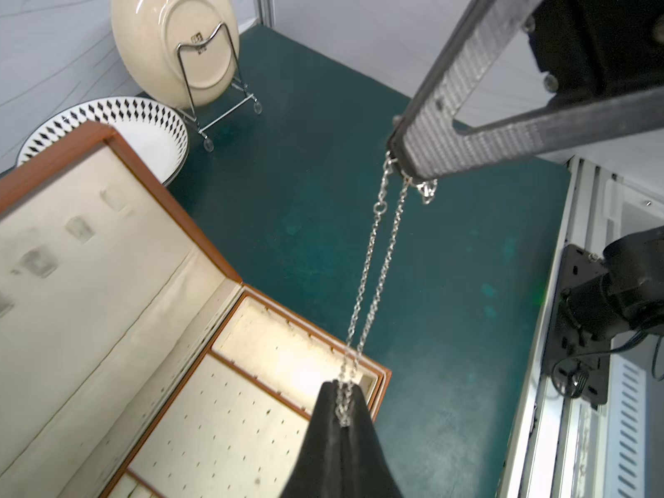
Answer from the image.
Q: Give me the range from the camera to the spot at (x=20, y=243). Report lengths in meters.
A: Roughly 0.158 m.
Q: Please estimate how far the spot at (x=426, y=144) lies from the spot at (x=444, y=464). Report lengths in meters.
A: Roughly 0.323 m.
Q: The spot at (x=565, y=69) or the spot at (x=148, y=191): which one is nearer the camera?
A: The spot at (x=565, y=69).
